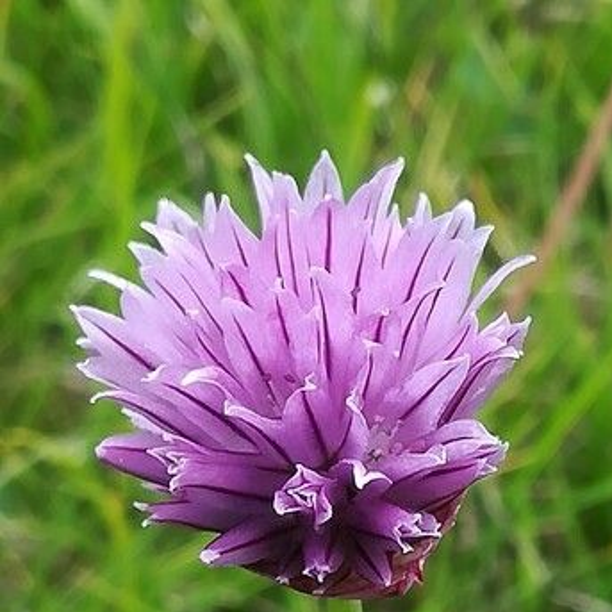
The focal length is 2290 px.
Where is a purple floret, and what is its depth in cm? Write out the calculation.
Pixel: (306, 379)
Endpoints: (252, 161), (395, 593)
Span in pixels = sqrt((395 - 252)^2 + (593 - 161)^2) = 455 px
Real span: about 3.3 cm
Depth = focal length * real span / span in pixels = 2290 * 3.3 / 455 = 16.6 cm
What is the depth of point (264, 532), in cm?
16.3
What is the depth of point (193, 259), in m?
0.169
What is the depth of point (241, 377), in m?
0.166
